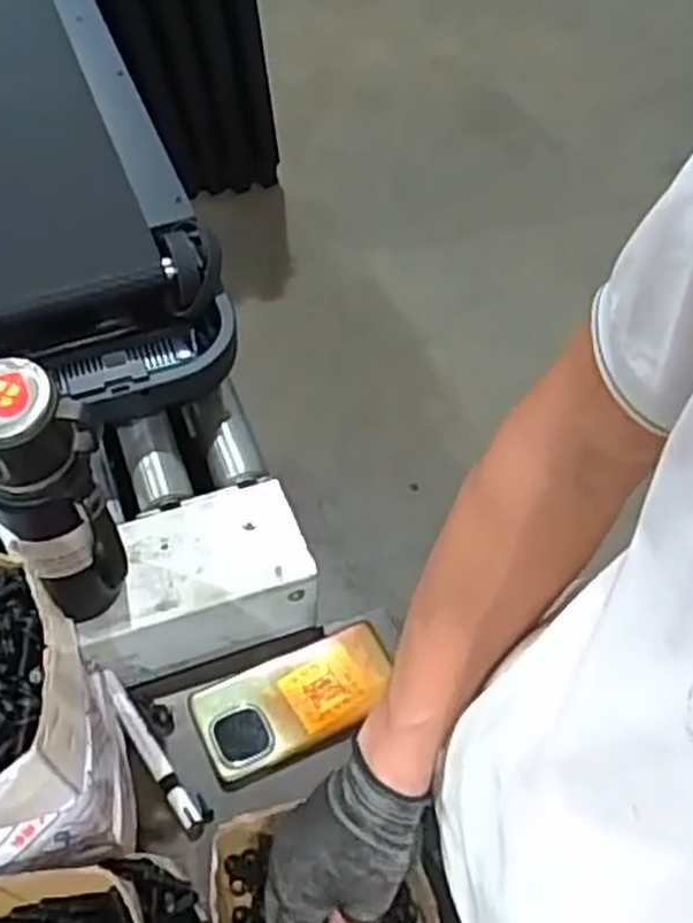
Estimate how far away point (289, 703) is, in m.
0.711
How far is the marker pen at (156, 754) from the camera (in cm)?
69.4
